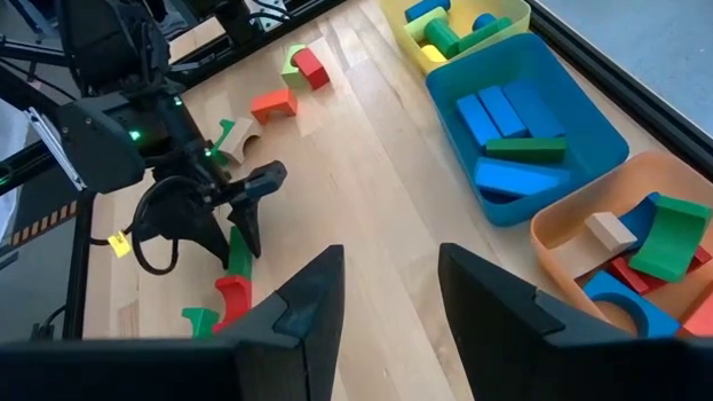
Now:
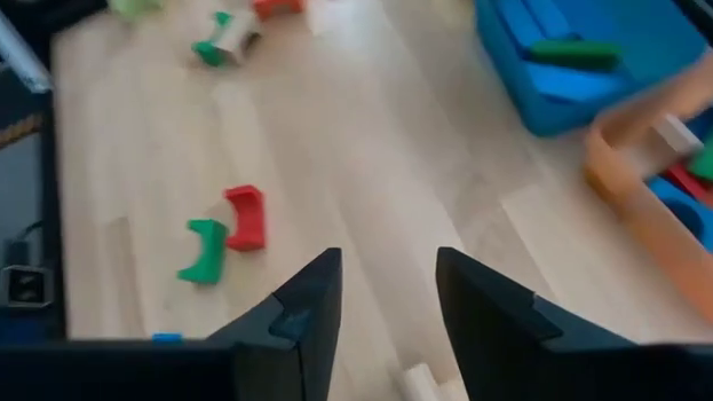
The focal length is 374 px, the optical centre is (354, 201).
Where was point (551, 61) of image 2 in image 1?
[505, 157]
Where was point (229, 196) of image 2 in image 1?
[219, 286]
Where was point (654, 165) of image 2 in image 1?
[593, 260]
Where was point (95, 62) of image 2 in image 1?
hidden
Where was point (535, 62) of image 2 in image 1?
[490, 158]
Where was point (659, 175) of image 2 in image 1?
[604, 270]
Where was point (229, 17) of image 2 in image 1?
[231, 124]
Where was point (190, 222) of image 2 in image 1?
[184, 310]
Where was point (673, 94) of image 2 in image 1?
[610, 191]
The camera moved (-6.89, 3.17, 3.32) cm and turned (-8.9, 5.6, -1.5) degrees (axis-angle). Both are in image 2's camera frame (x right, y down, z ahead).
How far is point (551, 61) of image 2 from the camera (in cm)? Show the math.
Same point in image 1: (505, 157)
Lens distortion: small
With the camera's turn undone = (505, 157) rotated by (8.9, -5.6, 1.5) degrees = (470, 103)
Disparity in x = 470 - 551 = -81 px
Pixels from centre = 470 - 354 = 116 px
Depth = (focal length × move right - pixels from centre × move ahead) / disparity = (374 × (-6.89) - 116 × 3.32) / (-81) = (-2576.86 - 385.12) / (-81) = -2961.98 / (-81) = 36.6 cm
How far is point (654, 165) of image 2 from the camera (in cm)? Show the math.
Same point in image 1: (593, 260)
Lens distortion: small
With the camera's turn undone = (593, 260) rotated by (8.9, -5.6, 1.5) degrees = (541, 205)
Disparity in x = 541 - 654 = -113 px
Pixels from centre = 541 - 354 = 187 px
Depth = (focal length × move right - pixels from centre × move ahead) / disparity = (374 × (-6.89) - 187 × 3.32) / (-113) = (-2576.86 - 620.84) / (-113) = -3197.7 / (-113) = 28.3 cm
